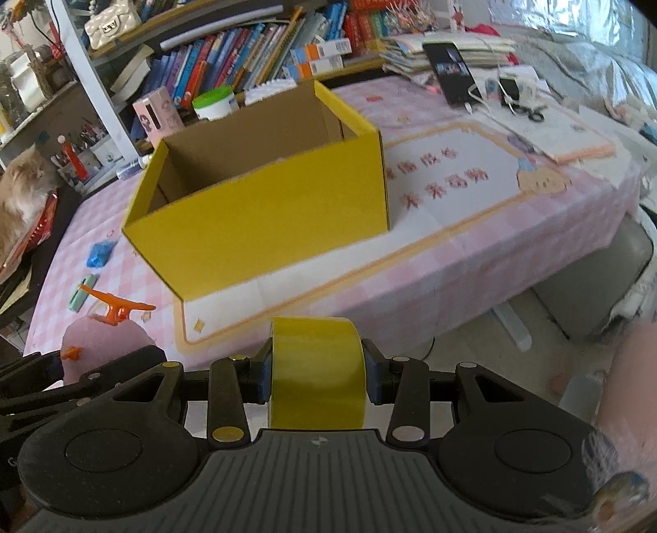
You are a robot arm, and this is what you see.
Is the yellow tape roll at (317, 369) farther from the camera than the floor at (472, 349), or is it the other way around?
The floor.

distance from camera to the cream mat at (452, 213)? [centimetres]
About 32.0 centimetres.

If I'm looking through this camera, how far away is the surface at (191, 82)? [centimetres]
About 61.8 centimetres.

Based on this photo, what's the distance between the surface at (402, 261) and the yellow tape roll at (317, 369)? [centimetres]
About 21.0 centimetres.

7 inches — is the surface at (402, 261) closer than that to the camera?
No.

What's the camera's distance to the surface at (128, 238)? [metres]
About 0.240 metres.

